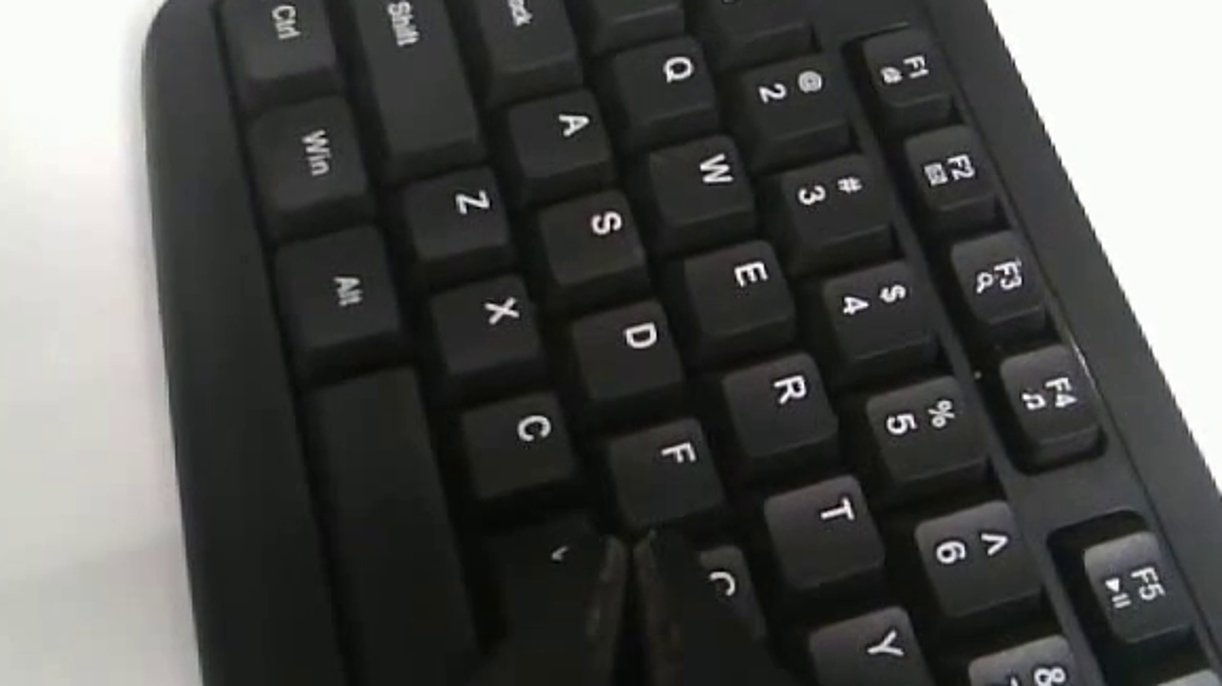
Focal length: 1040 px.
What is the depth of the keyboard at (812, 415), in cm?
15.3
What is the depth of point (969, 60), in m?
0.17
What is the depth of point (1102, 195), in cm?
18.4
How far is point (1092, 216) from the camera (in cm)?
18.3
